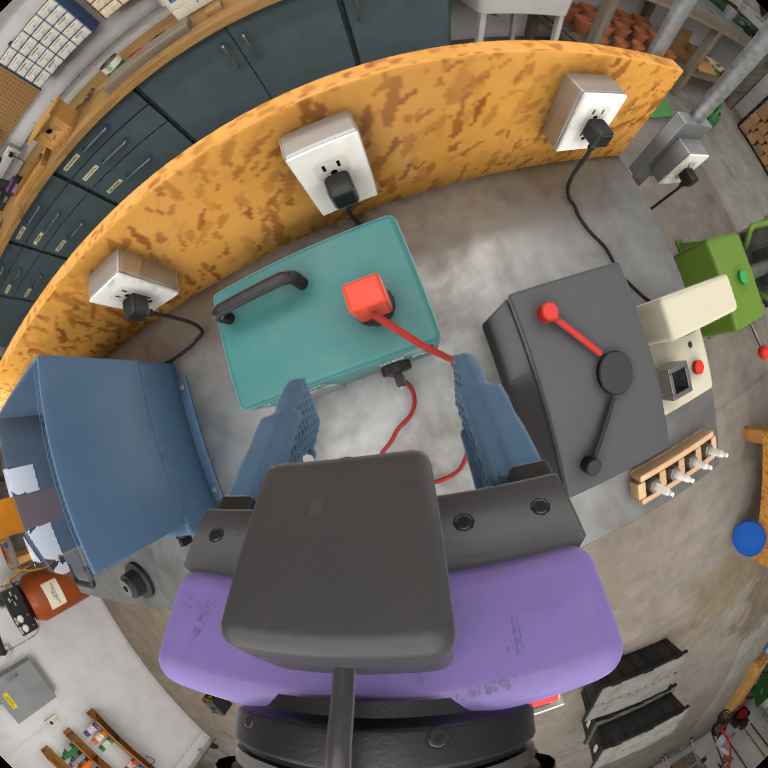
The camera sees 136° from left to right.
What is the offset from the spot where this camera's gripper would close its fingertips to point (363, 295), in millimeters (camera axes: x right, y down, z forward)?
(-15, -71, 83)

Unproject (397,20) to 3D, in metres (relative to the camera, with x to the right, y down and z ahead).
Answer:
(0.054, -1.449, 0.687)

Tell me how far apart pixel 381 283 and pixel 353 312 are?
3.1cm

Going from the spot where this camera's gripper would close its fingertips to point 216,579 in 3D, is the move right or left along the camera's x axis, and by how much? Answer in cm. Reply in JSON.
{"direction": "left", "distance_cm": 3.7}

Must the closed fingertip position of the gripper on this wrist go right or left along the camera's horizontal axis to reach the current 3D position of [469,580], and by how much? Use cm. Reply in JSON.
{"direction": "right", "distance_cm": 1.7}

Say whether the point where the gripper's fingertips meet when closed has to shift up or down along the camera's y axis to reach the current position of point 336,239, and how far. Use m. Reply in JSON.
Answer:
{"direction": "up", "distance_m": 0.147}

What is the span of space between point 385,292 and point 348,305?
1.20 inches

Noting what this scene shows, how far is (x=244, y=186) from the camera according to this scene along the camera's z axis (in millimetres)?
286

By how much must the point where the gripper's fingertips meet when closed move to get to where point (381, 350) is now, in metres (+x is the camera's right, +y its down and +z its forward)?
(-0.001, -0.033, 0.133)

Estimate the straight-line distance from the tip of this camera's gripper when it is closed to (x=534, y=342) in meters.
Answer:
0.17

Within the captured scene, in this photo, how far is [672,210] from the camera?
107.0cm

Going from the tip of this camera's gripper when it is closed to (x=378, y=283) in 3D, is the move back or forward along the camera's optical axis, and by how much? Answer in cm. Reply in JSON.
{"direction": "forward", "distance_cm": 8.2}

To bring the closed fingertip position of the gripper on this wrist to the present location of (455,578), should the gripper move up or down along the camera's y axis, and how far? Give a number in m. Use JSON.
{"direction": "down", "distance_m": 0.034}

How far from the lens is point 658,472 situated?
344 millimetres

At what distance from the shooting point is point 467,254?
0.41 metres

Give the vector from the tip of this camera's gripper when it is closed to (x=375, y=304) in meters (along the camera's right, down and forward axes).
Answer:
(-0.006, -0.064, 0.084)

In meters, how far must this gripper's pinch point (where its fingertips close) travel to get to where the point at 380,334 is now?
0.14

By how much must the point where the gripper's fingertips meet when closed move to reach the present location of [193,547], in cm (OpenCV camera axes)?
(-4.8, 3.9, -9.3)

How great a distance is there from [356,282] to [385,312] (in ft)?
0.14

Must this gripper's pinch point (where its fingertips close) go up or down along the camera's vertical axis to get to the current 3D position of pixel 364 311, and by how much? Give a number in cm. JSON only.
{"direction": "up", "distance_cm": 6.0}
